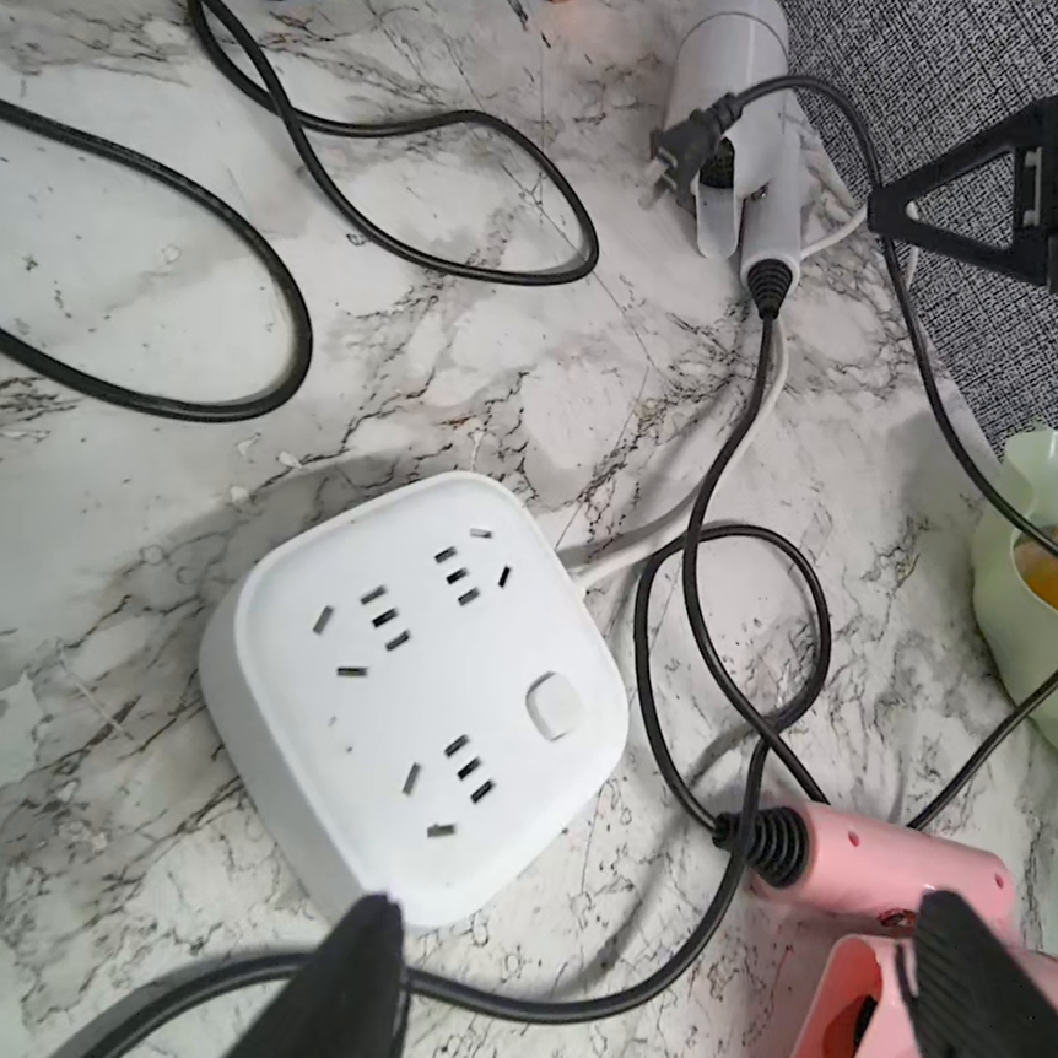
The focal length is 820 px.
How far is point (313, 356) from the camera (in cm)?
25.5
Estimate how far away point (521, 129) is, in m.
0.37
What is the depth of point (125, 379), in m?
0.21
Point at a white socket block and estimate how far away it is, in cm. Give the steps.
Position in the image: (411, 676)
Endpoints: (320, 525), (515, 876)
Size in pixels = sqrt((515 - 320)**2 + (876 - 525)**2) = 402 px
Real size ~ 9.4 cm
Depth = focal length * real size / size in pixels = 820 * 9.4 / 402 = 19.2 cm
